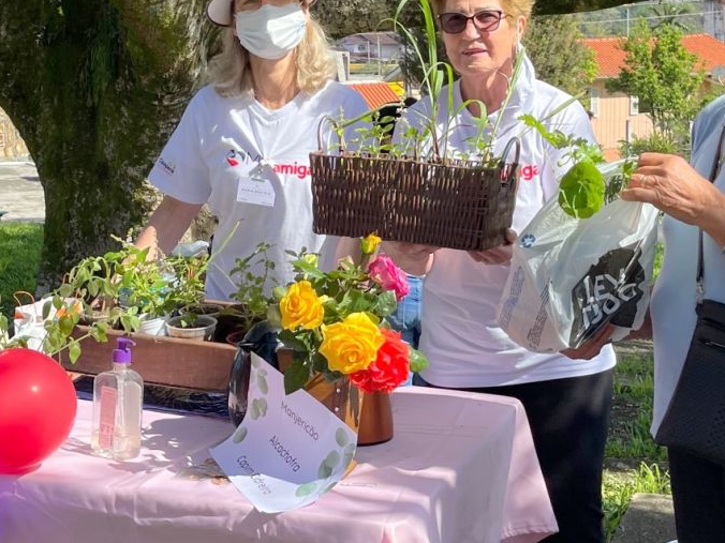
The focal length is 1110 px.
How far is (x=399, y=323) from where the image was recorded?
9.98 feet

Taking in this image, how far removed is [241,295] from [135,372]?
0.36 m

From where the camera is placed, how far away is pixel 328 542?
196cm

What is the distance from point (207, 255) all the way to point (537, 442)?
96 cm

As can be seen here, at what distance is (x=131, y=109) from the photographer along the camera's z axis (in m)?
5.43

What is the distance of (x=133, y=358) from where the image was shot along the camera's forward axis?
249 centimetres

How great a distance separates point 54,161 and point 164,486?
4028 millimetres

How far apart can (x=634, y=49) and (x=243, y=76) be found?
47.0 m

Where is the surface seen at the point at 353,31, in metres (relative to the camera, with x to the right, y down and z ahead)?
(-0.05, -1.24, 5.66)

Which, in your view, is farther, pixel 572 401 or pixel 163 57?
pixel 163 57

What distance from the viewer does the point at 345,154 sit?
2.45 m

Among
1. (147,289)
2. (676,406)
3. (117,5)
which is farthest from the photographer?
(117,5)

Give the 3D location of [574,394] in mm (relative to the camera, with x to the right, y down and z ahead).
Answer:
(530, 308, 2773)

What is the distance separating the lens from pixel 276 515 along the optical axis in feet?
6.57

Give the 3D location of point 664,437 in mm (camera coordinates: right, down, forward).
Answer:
(580, 319, 2129)

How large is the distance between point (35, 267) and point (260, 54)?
7818 millimetres

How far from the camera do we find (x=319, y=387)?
214cm

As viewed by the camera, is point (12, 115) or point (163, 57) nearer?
point (163, 57)

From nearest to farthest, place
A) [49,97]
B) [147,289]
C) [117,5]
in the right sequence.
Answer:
[147,289] → [117,5] → [49,97]

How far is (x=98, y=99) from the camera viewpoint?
562 cm

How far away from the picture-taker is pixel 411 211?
94.1 inches

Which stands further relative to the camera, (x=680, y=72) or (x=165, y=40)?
(x=680, y=72)

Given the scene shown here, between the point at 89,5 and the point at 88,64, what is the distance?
12.8 inches
